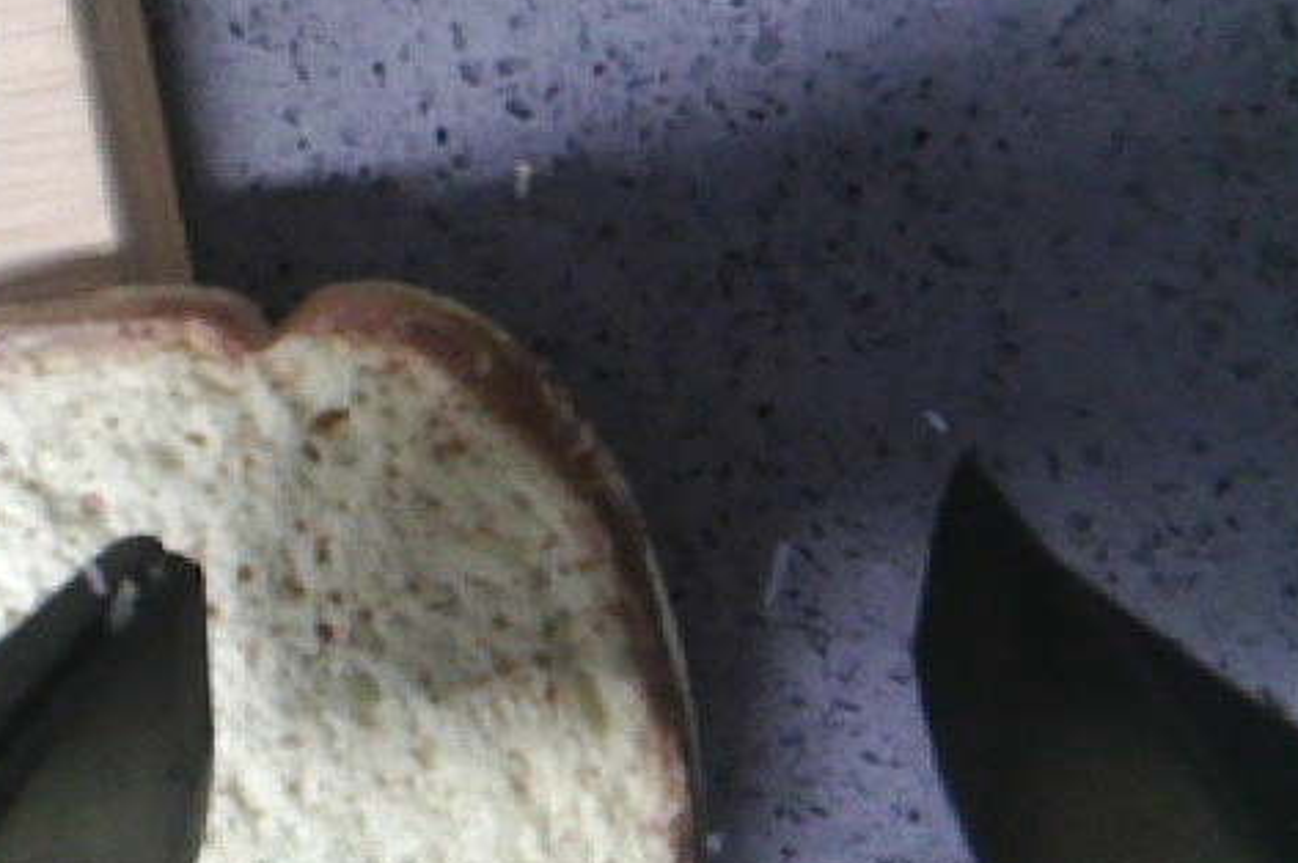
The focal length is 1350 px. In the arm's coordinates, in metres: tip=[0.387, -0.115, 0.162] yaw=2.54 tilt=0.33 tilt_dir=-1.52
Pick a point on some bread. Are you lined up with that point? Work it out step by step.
Bread: pixel (460, 754)
Going straight down, the gripper lands at: (602, 548)
Gap right in the picture ≈ -0.015 m
Gap up in the picture ≈ -0.022 m
Picture right, in the arm's axes = (cos(yaw), sin(yaw)) = (cos(2.54), sin(2.54)) = (-0.824, 0.566)
Picture up, in the arm's axes = (-sin(yaw), cos(yaw)) = (-0.566, -0.824)
Move = gap right * picture right + gap up * picture up = -0.015 * (-0.824, 0.566) + (-0.022) * (-0.566, -0.824) = (0.025, 0.010) m
Target = tip + move = (0.387, -0.115) + (0.025, 0.010) = (0.412, -0.105) m
Distance to move = sqrt(0.025^2 + 0.010^2) = 0.027 m
Lined up (within 0.02 m)? 0.027 >= 0.02, so no
